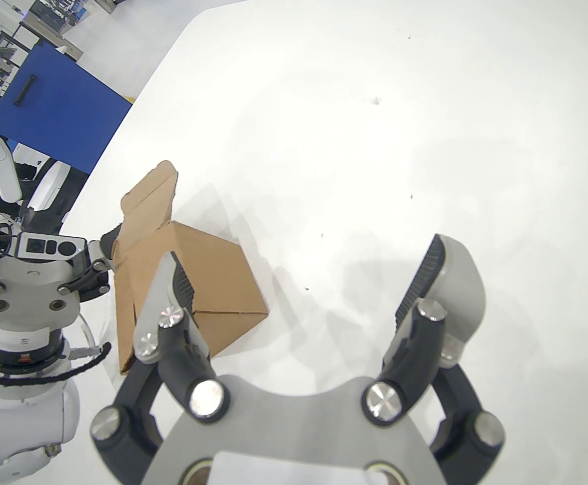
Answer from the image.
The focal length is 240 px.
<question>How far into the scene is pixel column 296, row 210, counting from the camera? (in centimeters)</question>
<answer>22.9 cm.</answer>
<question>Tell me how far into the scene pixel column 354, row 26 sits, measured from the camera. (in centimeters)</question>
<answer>27.7 cm.</answer>
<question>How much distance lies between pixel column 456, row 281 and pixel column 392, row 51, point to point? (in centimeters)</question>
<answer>26.8 cm.</answer>
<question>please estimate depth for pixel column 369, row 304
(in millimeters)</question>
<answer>176 mm.</answer>
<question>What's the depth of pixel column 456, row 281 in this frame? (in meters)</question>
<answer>0.081 m.</answer>
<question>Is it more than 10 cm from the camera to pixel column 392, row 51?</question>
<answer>Yes.</answer>
